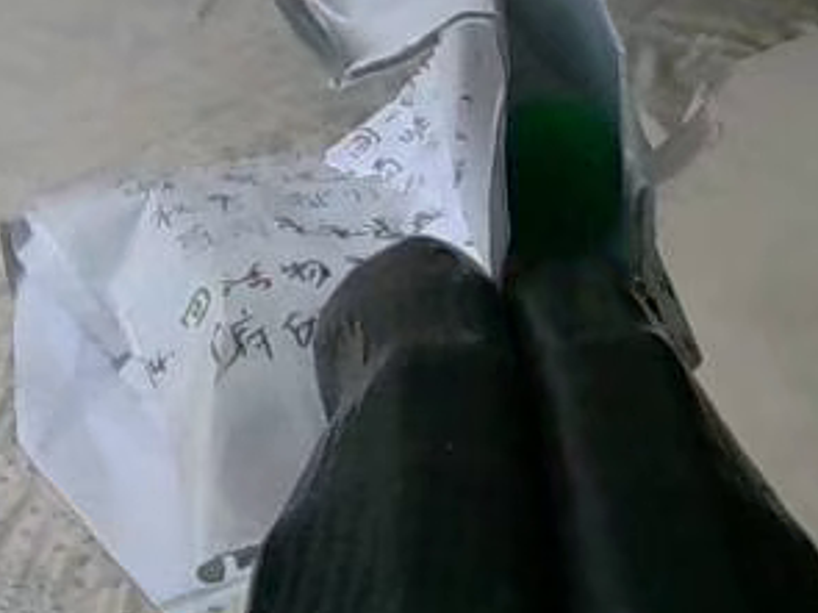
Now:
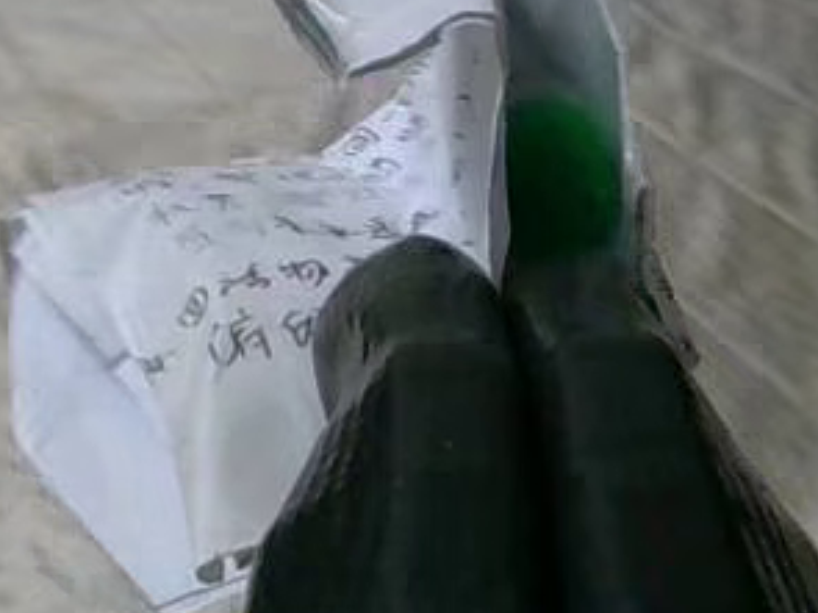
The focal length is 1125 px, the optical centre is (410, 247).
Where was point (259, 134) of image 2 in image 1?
hidden
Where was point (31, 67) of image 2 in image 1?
out of view
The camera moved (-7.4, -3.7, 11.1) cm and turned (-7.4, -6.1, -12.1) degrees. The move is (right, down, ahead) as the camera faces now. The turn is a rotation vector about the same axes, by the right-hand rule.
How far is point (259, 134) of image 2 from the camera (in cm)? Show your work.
Same point in image 1: hidden, so can't triangulate
Depth ~ 67.5 cm
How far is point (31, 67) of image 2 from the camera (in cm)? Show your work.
Same point in image 1: out of view, so can't triangulate
Depth ~ 74.6 cm
